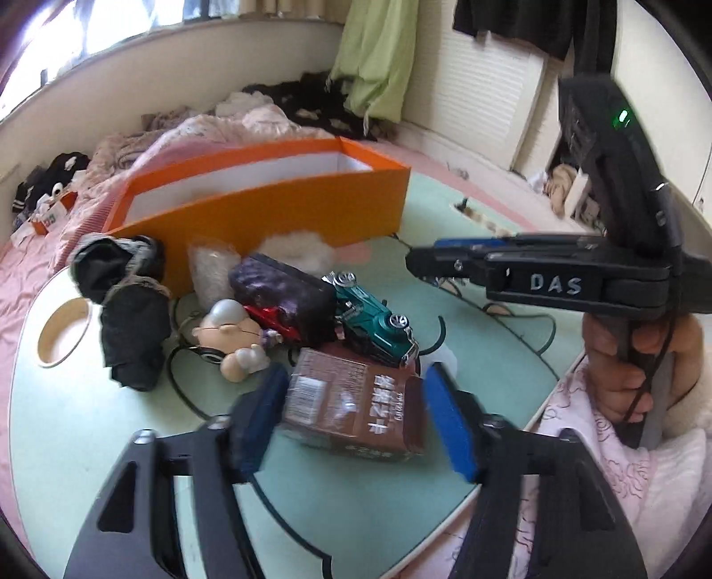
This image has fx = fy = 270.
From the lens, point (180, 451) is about 6 cm away.
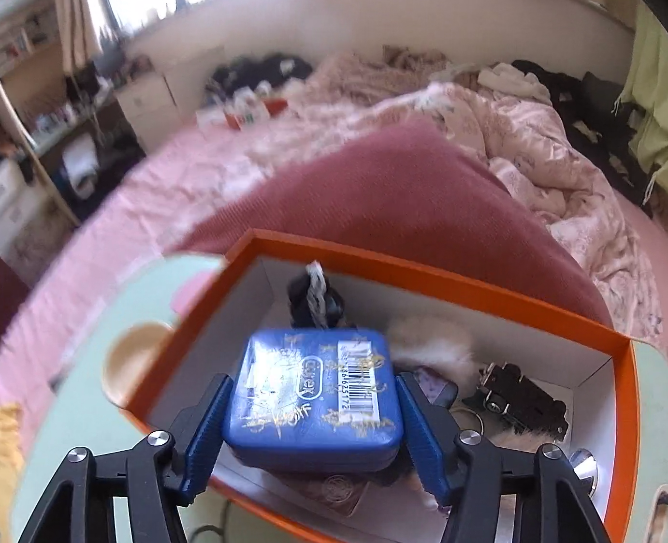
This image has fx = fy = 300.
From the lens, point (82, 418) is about 15 cm away.
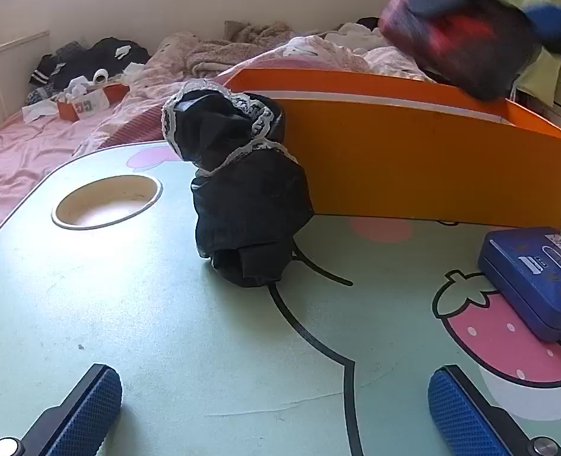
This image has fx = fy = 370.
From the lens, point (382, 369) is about 12 cm away.
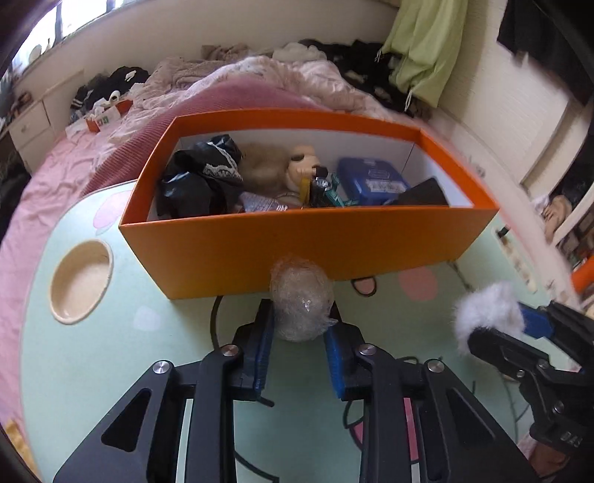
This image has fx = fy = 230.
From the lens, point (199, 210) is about 12 cm away.
